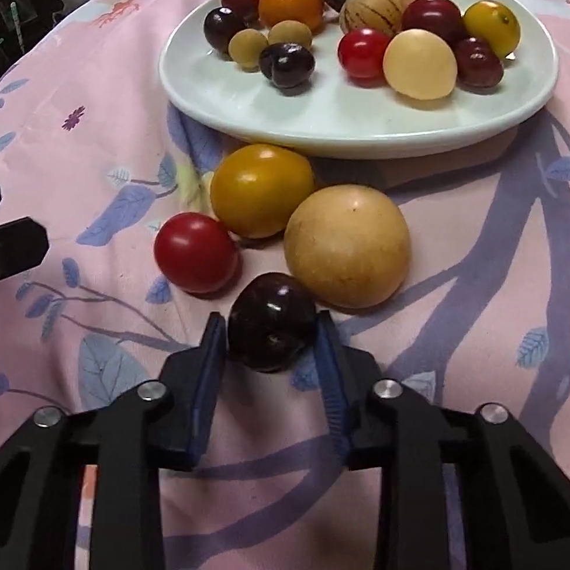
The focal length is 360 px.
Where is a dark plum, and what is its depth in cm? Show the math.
Location: (273, 321)
Edge pixels: (266, 373), (278, 272)
Size in pixels = √((278 - 266)² + (373 - 272)²) = 102 px
Actual size ≈ 3.4 cm
Distance = focal length × actual size / size in pixels = 360 × 3.4 / 102 = 12.0 cm
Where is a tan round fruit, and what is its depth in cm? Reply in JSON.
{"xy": [347, 248], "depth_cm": 11.2}
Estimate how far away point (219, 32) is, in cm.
21.4
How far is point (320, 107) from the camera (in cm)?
18.3
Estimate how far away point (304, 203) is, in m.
0.126
